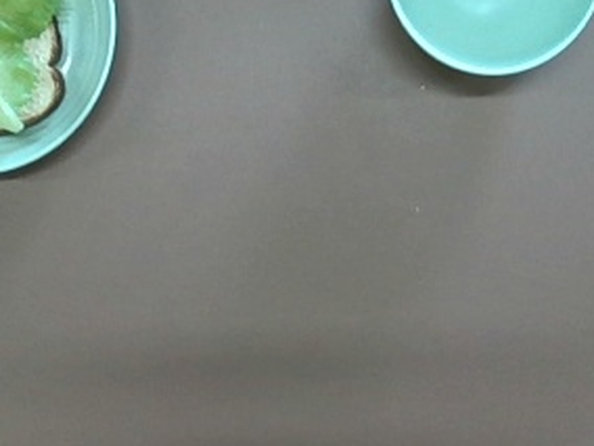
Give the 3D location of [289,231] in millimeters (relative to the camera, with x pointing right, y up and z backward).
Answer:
(-5, -7, -567)

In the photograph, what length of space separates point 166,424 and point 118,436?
36mm

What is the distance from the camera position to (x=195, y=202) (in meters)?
0.57

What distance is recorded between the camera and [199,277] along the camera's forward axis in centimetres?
56.9

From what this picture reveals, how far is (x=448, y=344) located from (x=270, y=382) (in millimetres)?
129

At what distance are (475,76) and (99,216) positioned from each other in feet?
0.91

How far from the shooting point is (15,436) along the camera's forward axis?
0.58 metres

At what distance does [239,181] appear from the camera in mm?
567

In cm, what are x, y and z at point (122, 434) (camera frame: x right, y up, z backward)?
(-12.6, -15.3, -57.4)

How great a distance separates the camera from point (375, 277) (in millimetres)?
566

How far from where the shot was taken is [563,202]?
561mm

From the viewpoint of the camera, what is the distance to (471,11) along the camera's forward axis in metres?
0.55

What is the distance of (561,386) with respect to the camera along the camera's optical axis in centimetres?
56.6

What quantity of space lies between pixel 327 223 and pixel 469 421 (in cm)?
17.5

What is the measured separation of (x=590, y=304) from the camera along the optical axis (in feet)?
1.85

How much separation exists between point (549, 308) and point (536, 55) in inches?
6.82

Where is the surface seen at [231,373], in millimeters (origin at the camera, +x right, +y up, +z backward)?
(-47, -108, -571)

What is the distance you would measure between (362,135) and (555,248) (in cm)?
15.5
